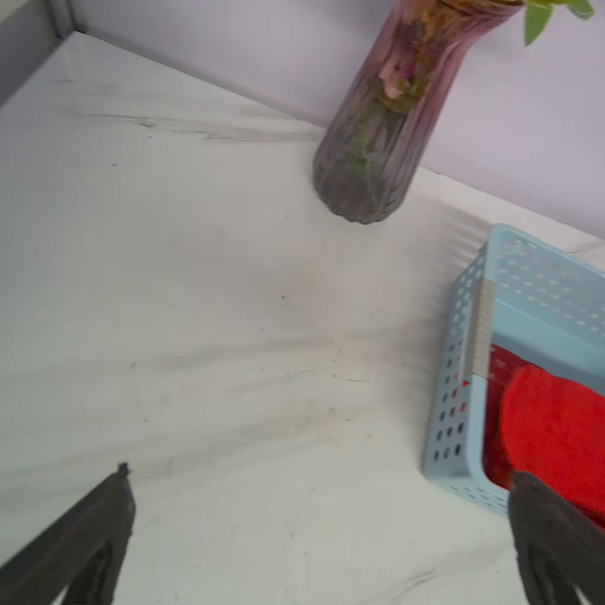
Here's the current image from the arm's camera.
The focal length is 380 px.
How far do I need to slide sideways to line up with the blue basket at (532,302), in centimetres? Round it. 21 centimetres right to line up with the blue basket at (532,302).
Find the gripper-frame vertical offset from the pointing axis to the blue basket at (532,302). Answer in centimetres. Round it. The TCP, moving up or down in the gripper's frame to center on the blue basket at (532,302), needs to go 10 centimetres down.
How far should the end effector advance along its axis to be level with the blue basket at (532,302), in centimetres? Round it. Still 27 centimetres.
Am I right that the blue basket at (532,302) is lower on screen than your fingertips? No.
